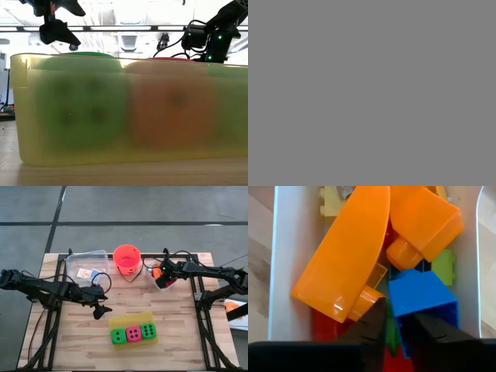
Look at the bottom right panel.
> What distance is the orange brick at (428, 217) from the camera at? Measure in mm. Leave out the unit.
119
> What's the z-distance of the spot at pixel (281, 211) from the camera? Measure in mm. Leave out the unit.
109
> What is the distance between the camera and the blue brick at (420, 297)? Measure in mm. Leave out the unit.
85
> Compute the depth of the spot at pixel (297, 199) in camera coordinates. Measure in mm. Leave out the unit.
127
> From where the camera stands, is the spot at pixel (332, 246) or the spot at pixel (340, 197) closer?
spot at pixel (332, 246)
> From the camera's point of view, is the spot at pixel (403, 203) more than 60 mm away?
Yes.
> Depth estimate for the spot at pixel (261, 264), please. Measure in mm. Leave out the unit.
178
